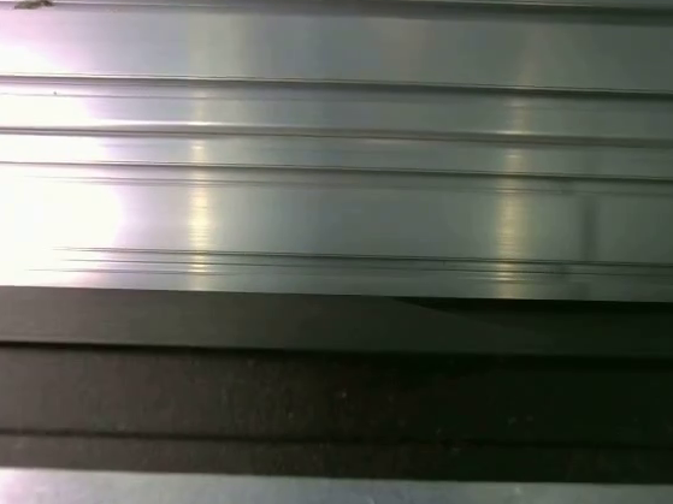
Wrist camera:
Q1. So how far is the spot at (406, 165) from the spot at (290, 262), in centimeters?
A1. 7.3 centimeters.

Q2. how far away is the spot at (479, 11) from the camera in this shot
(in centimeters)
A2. 22.2 centimeters.

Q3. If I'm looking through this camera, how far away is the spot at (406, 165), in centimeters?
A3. 23.0 centimeters.

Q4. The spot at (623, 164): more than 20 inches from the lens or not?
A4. No.

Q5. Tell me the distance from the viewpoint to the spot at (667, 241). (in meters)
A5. 0.244 meters.

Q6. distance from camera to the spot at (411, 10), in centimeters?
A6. 22.2 centimeters.

